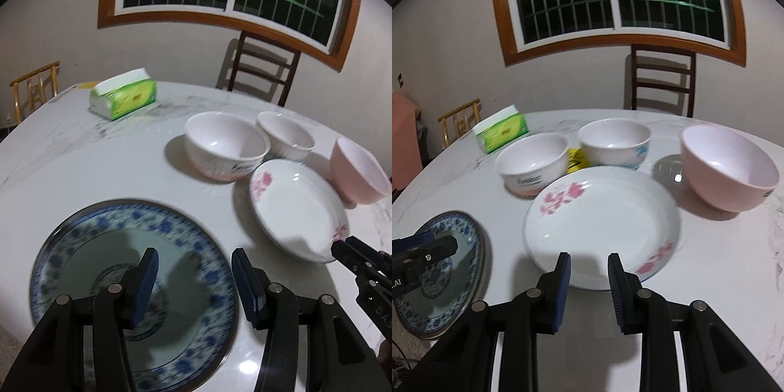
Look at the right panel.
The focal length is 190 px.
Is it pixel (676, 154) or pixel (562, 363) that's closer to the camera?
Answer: pixel (562, 363)
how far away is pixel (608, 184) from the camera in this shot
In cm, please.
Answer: 25.2
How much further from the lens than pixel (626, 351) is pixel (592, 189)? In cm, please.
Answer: 14.1
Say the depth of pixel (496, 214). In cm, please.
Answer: 25.8
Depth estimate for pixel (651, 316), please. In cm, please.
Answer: 5.9
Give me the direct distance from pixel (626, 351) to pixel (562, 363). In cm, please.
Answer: 5.8
